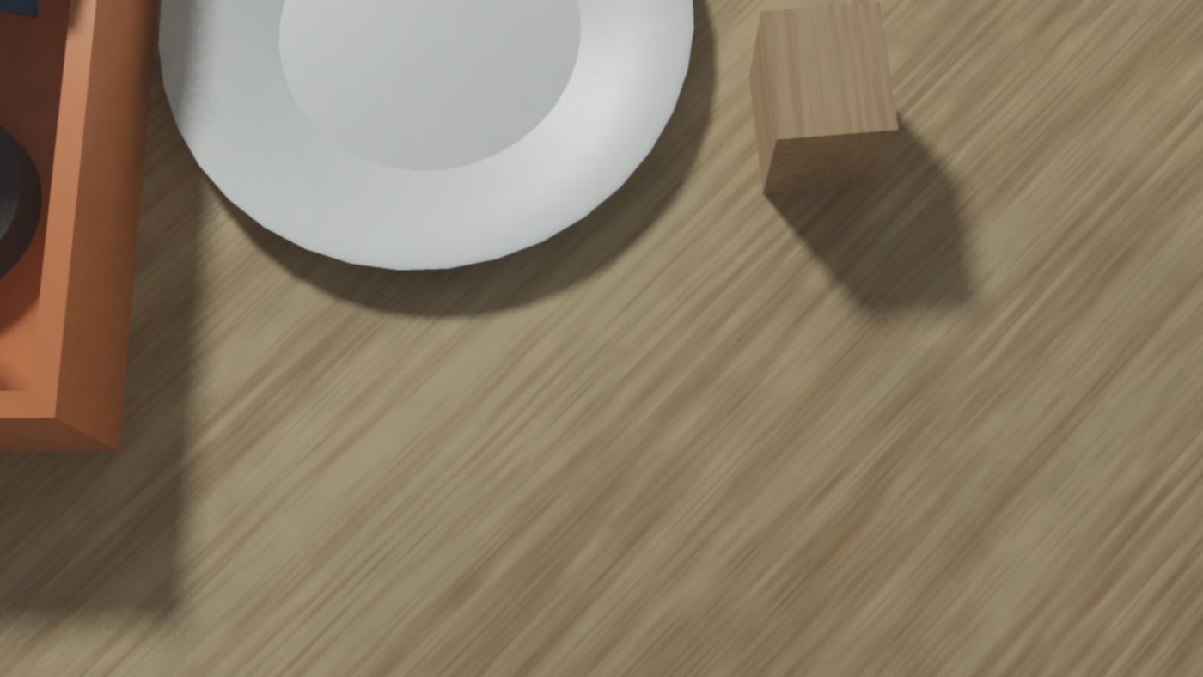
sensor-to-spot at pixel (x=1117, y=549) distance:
63 centimeters
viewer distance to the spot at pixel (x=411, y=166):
68 centimeters
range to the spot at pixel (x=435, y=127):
68 centimeters
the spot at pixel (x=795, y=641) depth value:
62 centimeters
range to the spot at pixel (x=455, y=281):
67 centimeters
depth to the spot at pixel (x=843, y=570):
63 centimeters
